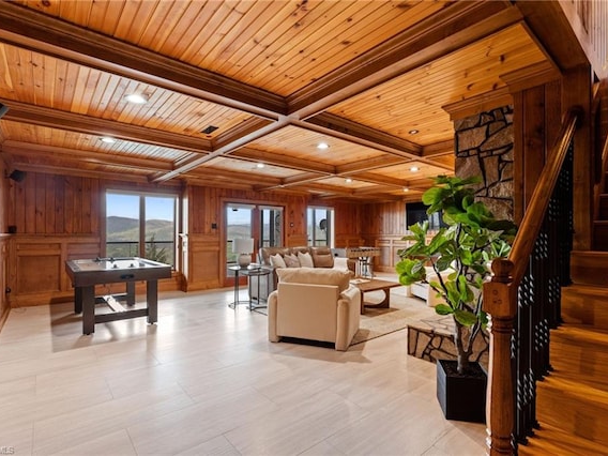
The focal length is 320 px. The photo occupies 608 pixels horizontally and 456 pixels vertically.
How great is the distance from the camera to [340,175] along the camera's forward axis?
20.3 ft

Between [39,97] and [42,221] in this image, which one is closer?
[39,97]

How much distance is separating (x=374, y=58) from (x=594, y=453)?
2.49 metres

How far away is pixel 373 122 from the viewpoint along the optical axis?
12.0 feet

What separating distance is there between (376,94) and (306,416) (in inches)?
109

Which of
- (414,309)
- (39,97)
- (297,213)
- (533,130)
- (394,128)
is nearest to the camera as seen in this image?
(533,130)

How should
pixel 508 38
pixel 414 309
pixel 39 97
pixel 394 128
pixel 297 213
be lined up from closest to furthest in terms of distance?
pixel 508 38 < pixel 39 97 < pixel 394 128 < pixel 414 309 < pixel 297 213

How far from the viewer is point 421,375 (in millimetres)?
2978

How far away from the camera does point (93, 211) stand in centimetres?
652

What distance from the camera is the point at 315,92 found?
2749mm

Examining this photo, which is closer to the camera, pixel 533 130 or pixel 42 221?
pixel 533 130

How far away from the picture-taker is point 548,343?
1.77 meters

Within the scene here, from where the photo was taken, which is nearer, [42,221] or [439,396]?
[439,396]

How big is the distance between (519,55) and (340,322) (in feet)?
9.47

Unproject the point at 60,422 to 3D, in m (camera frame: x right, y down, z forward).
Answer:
(-1.72, 1.37, 2.27)

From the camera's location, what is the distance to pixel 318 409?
2.41 metres

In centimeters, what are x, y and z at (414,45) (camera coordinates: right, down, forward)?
(71, -116, 199)

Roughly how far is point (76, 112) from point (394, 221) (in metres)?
9.47

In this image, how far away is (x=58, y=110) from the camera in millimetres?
3359

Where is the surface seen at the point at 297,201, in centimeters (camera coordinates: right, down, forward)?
(-20, -79, 948)

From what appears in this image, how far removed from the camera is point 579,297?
193 centimetres

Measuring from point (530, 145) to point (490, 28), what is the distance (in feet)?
3.66

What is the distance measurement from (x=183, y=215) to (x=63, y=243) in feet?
7.59
